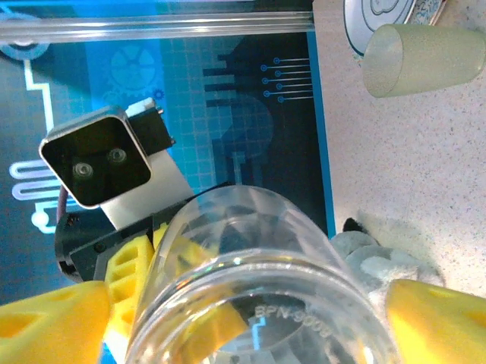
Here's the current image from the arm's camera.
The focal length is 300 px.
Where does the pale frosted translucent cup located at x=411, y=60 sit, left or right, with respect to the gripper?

right

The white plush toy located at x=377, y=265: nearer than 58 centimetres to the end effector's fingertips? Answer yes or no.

yes

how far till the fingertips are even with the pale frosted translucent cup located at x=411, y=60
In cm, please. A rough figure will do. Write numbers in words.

twenty-six centimetres

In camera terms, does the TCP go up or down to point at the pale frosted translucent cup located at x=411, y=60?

up

